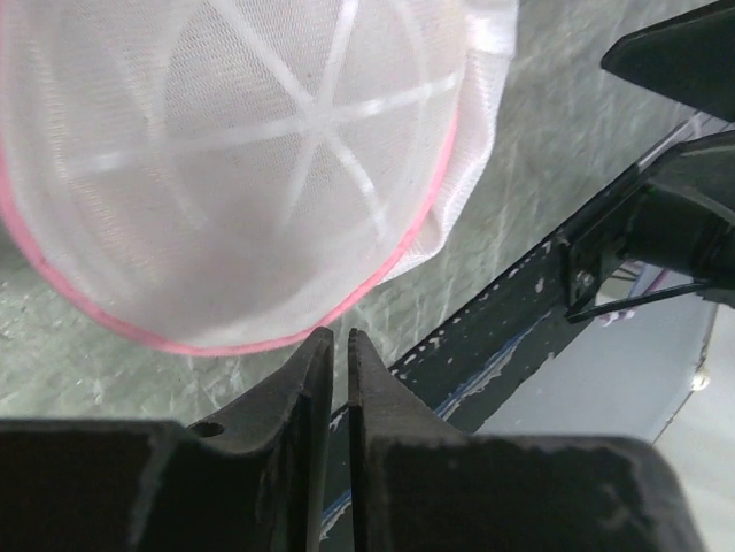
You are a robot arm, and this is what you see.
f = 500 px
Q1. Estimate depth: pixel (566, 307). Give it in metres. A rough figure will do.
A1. 0.42 metres

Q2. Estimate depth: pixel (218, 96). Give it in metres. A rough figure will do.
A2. 0.14 metres

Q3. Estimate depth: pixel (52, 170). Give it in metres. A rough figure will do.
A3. 0.13 metres

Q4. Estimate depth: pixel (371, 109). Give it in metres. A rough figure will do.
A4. 0.17 metres

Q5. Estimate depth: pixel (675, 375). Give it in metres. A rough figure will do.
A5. 0.75 metres

